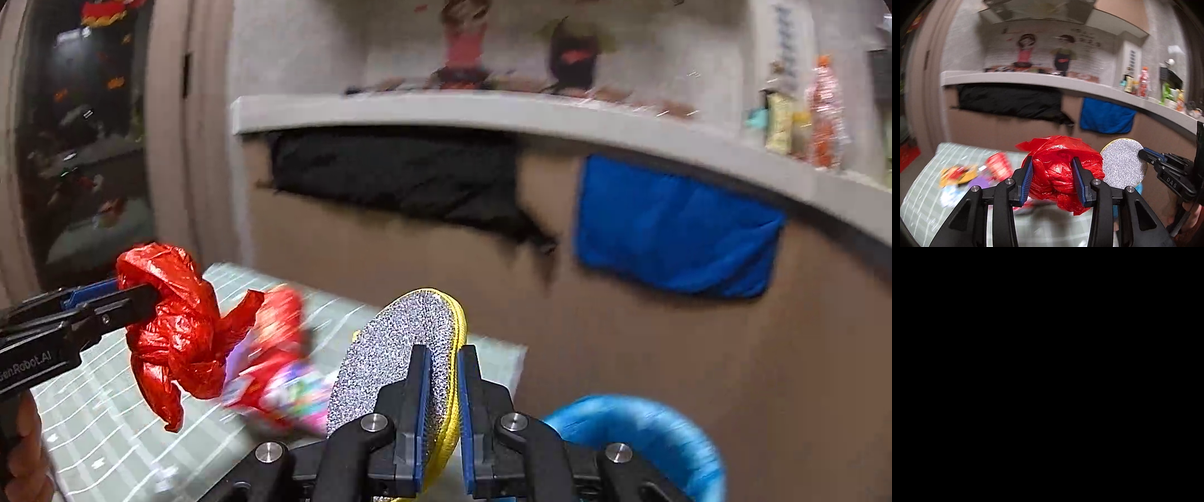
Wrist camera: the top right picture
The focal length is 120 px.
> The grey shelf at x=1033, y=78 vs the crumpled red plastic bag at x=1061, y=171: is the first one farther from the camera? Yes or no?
yes
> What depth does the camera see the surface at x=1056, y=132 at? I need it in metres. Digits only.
0.626
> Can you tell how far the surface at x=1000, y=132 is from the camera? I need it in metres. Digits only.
0.640
